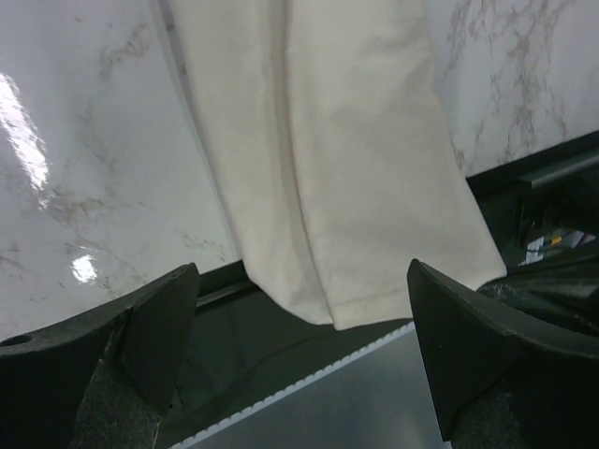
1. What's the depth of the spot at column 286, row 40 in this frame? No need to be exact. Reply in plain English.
Its depth is about 24 centimetres.
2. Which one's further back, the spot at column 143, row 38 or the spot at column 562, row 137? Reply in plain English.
The spot at column 562, row 137.
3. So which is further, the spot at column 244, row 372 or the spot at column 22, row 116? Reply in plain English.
Probably the spot at column 244, row 372.
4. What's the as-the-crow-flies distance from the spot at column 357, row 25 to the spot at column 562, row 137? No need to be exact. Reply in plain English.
They're about 33 centimetres apart.
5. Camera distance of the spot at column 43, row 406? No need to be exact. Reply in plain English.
Roughly 6 centimetres.
